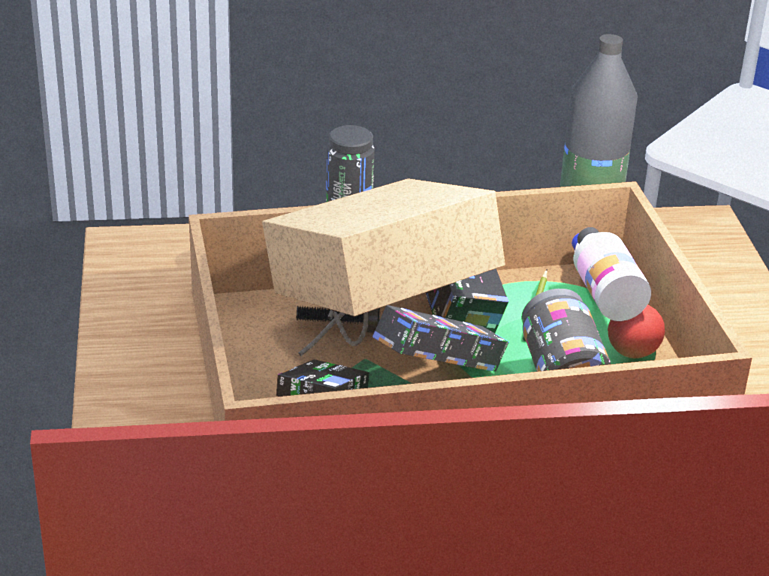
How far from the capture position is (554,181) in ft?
12.49

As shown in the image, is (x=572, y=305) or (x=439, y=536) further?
(x=572, y=305)

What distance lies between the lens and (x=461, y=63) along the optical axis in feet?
14.25

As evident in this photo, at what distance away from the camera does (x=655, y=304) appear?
2.00m

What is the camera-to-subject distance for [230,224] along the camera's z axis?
1.96m

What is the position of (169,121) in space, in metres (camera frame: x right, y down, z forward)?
(-0.484, -0.376, 3.457)

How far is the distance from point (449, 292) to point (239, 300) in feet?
0.96

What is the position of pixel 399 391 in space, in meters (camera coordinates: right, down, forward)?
(0.016, 0.113, 1.668)

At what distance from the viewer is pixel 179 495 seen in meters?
1.50

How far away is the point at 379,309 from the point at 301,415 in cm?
31.2

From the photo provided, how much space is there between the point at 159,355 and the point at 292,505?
0.45 m

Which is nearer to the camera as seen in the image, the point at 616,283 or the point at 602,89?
the point at 616,283

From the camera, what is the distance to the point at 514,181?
380.0 centimetres

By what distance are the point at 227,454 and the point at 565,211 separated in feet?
2.44

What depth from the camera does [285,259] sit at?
5.998 ft

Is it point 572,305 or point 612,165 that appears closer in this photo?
point 572,305

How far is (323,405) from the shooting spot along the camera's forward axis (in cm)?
165.7

